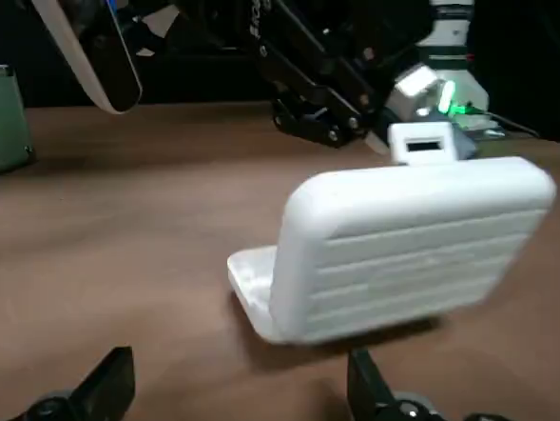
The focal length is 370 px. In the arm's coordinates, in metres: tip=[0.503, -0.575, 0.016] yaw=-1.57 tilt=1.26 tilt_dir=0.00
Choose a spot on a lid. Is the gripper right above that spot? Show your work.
Lid: at (413, 248)
Where the gripper would land: (245, 378)
Offset right in the picture ≈ 0.063 m
Offset up in the picture ≈ -0.002 m
Picture right, in the arm's axes = (cos(yaw), sin(yaw)) = (cos(-1.57), sin(-1.57)) = (0.001, -1.000)
Picture up, in the arm's axes = (-sin(yaw), cos(yaw)) = (1.000, 0.001)
Move = offset right × picture right + offset up × picture up = 0.063 × (0.001, -1.000) + (-0.002) × (1.000, 0.001) = (-0.002, -0.063) m
New position = tip + move = (0.503, -0.575) + (-0.002, -0.063) = (0.501, -0.638) m
Length of the move = √((-0.002)² + (-0.063)²) = 0.063 m
Lined up (within 0.02 m)? 0.063 ≥ 0.02, so no
